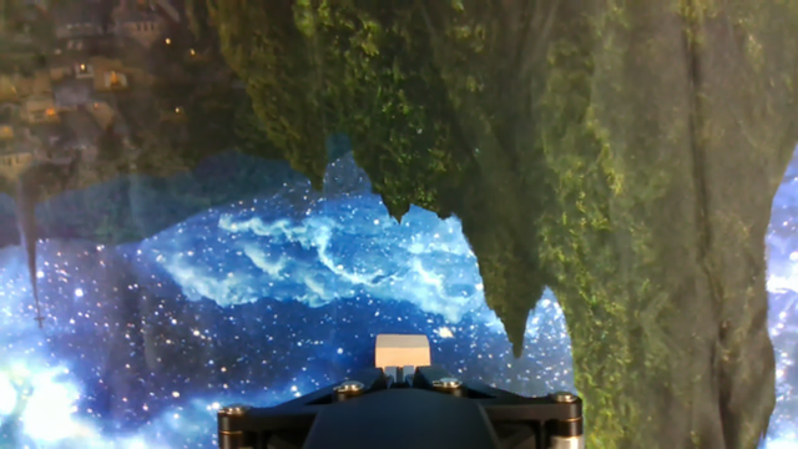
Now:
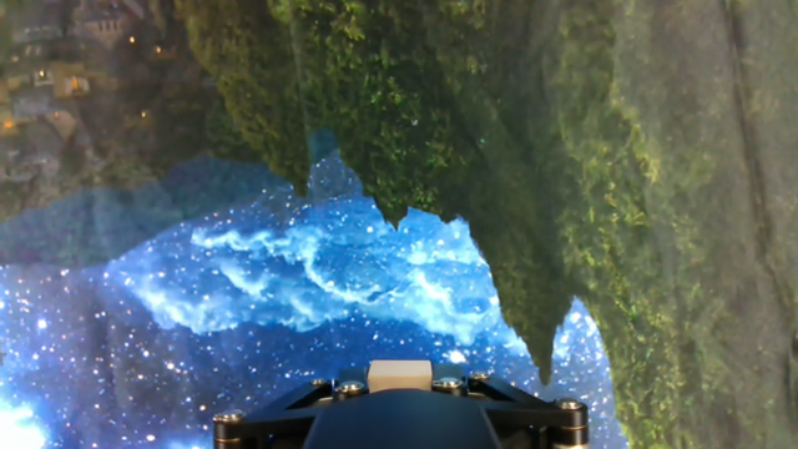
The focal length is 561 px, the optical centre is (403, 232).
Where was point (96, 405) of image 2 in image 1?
[127, 365]
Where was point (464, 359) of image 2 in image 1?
[451, 335]
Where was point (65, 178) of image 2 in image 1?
[103, 164]
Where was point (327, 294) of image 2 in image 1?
[336, 276]
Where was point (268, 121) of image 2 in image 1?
[291, 123]
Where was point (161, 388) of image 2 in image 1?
[187, 352]
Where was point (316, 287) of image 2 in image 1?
[327, 270]
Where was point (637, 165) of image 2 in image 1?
[605, 178]
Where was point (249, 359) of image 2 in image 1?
[267, 329]
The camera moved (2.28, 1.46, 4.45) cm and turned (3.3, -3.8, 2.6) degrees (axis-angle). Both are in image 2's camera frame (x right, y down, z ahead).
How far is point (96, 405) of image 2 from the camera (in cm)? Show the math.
In image 1: (127, 365)
Lens distortion: small
Corrected for the turn = (127, 365) rotated by (-3.3, 3.8, -2.6) degrees = (175, 407)
Shift in x = 175 − 96 = 79 px
Pixels from centre = 175 − 403 = -228 px
Depth = (focal length × move right − pixels from centre × move ahead) ÷ shift = (561 × 2.28 − (-228) × 4.45) ÷ 79 = (1279.08 − (-1014.6)) ÷ 79 = 2293.68 ÷ 79 = 29.0 cm
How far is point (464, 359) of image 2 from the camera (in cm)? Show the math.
In image 1: (451, 335)
Lens distortion: small
Corrected for the turn = (451, 335) rotated by (-3.3, 3.8, -2.6) degrees = (495, 367)
Shift in x = 495 − 464 = 31 px
Pixels from centre = 495 − 403 = 92 px
Depth = (focal length × move right − pixels from centre × move ahead) ÷ shift = (561 × 2.28 − 92 × 4.45) ÷ 31 = (1279.08 − 409.4) ÷ 31 = 869.68 ÷ 31 = 28.1 cm
